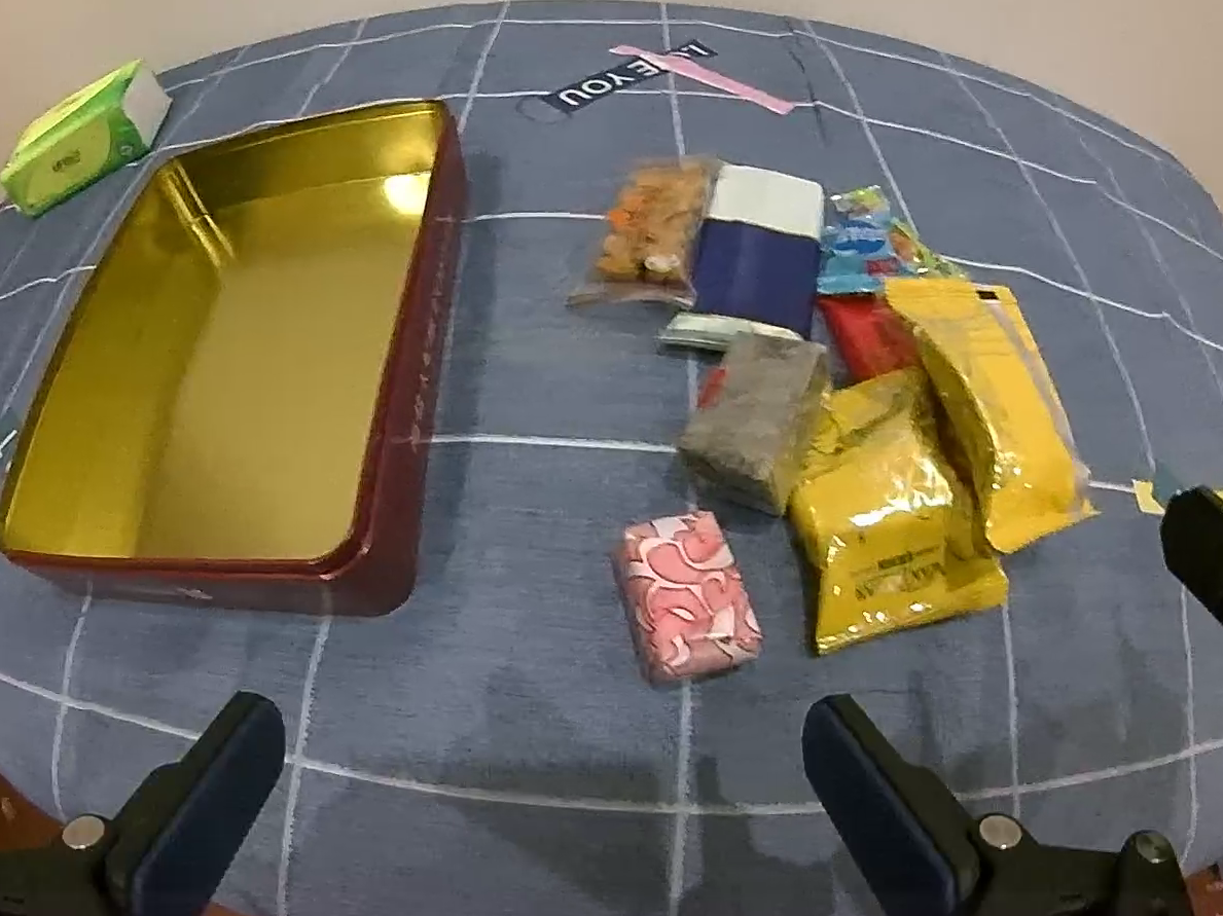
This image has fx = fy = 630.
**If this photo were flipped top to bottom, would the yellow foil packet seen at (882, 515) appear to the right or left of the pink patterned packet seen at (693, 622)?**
right

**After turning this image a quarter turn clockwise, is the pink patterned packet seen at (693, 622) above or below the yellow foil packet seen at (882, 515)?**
above

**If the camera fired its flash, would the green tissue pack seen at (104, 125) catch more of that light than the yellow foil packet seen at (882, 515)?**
no

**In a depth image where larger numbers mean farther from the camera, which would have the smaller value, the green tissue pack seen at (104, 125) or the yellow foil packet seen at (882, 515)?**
the yellow foil packet

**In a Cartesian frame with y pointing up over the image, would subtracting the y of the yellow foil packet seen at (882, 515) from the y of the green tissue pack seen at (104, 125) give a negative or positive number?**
positive

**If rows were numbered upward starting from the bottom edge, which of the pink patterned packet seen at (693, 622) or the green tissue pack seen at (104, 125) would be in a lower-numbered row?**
the pink patterned packet

